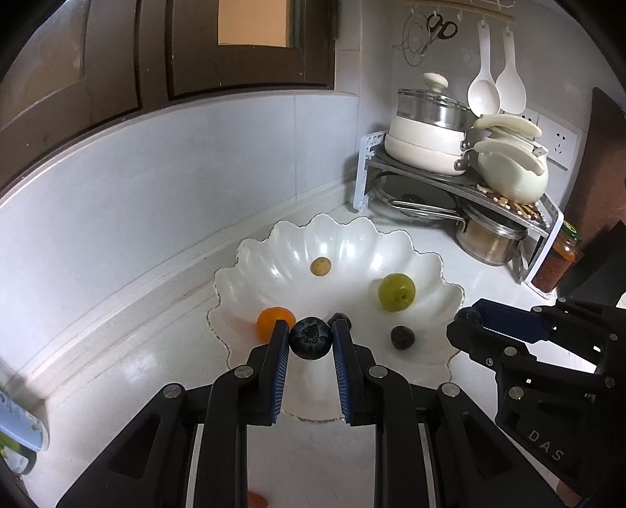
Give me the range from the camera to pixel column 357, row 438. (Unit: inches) 7.4
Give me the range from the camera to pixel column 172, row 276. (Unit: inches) 11.4
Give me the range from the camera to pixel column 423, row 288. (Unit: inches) 11.5
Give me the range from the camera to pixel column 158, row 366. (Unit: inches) 9.1
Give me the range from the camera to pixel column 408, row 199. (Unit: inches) 19.4
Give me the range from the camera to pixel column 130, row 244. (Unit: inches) 9.1
